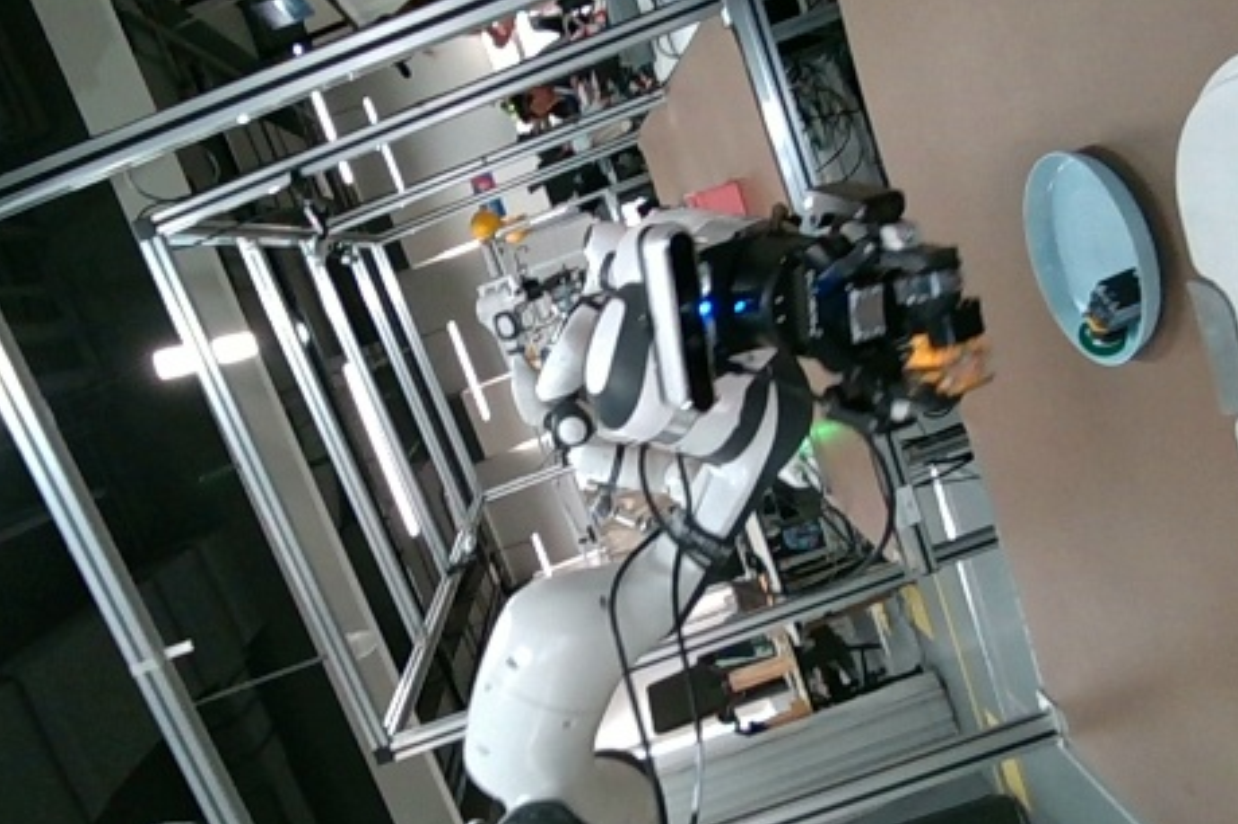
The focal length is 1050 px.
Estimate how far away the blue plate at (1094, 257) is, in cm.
84.8
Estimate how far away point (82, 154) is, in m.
1.26
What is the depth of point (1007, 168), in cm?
98.1
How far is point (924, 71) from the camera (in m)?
1.09
